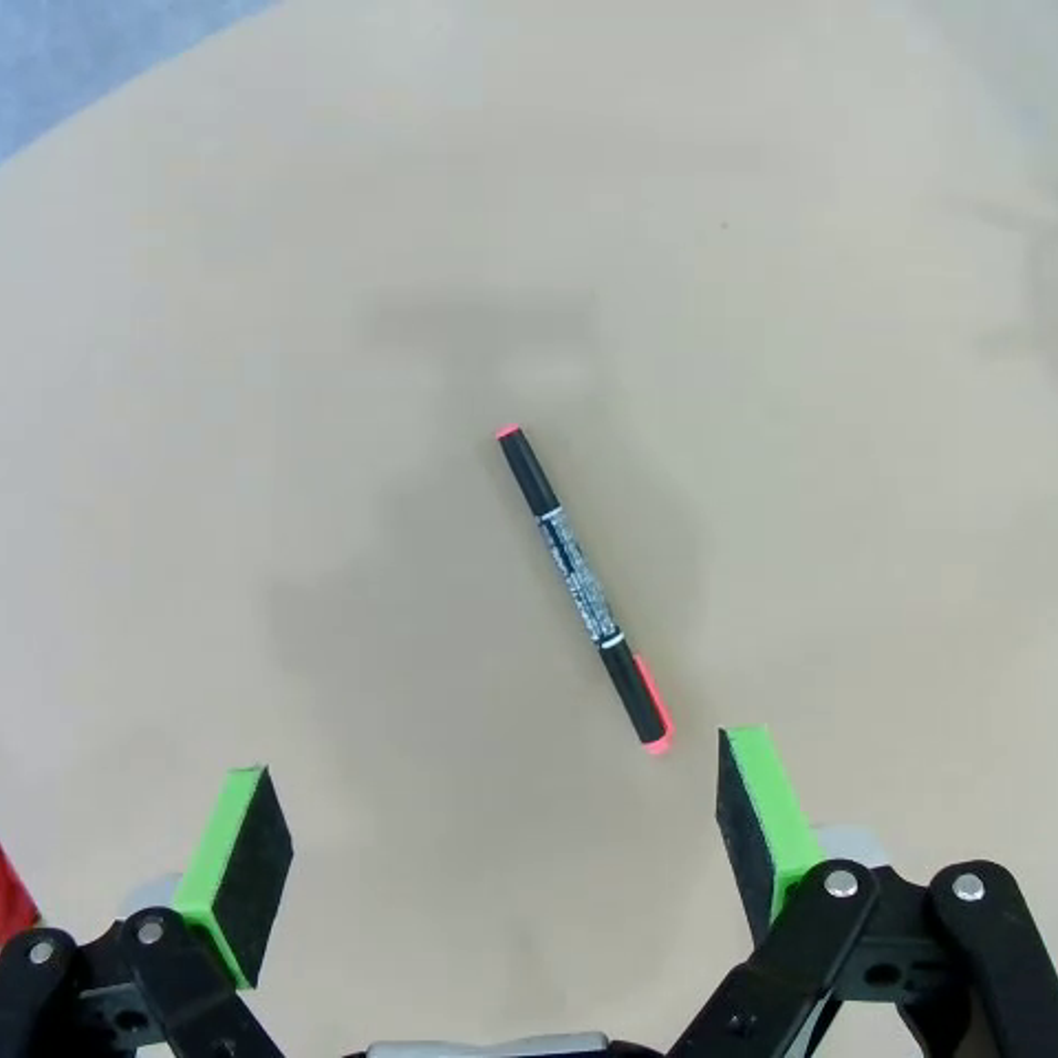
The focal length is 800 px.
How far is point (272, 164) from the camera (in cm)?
28.3
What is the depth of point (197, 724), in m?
0.32
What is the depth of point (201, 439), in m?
0.30
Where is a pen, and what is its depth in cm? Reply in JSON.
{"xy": [627, 671], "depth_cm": 29.1}
